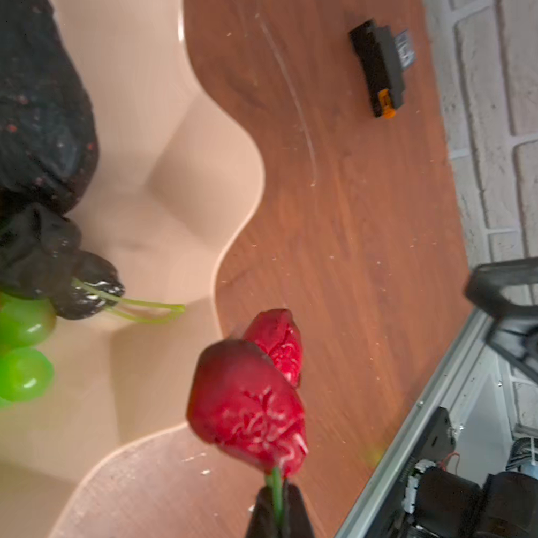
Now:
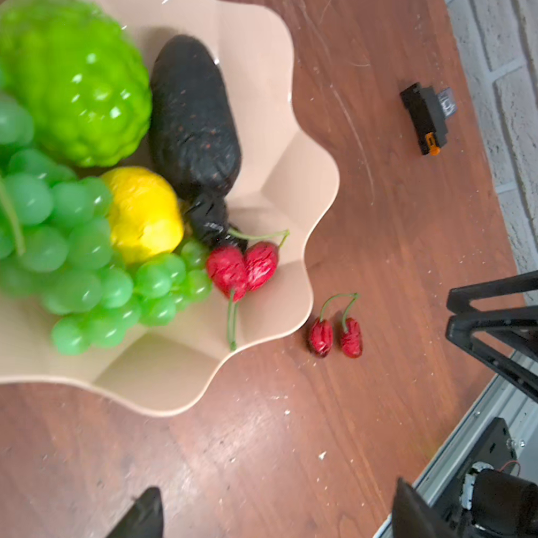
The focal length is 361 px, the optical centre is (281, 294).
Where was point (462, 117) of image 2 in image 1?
[420, 68]
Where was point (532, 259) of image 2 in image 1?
[479, 233]
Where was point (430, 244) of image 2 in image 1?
[380, 229]
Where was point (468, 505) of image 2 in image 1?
[410, 509]
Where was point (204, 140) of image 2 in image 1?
[3, 117]
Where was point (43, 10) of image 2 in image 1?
out of view
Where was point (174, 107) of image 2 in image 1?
out of view
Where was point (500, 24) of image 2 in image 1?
out of view
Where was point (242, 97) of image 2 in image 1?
[101, 27]
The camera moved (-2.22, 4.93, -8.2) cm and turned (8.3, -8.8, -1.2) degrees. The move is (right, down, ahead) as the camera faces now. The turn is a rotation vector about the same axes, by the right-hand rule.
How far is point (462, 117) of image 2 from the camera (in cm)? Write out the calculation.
Match in image 1: (420, 68)
Lens distortion: small, but non-square pixels can throw off triangulation
Estimated depth ≈ 49.2 cm
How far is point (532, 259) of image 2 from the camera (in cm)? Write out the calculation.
Match in image 1: (479, 233)
Lens distortion: small
Without the rotation = (479, 233) rotated by (-8.3, 8.8, 1.2) degrees = (556, 288)
Parallax in y = 288 - 259 = 29 px
Pixels from centre = 288 - 294 = -6 px
Depth = (focal length · move down - pixels from centre · move ahead) / parallax = (361 · 4.93 - (-6) · (-8.2)) / 29 = (1779.73 - 49.2) / 29 = 1730.53 / 29 = 59.7 cm
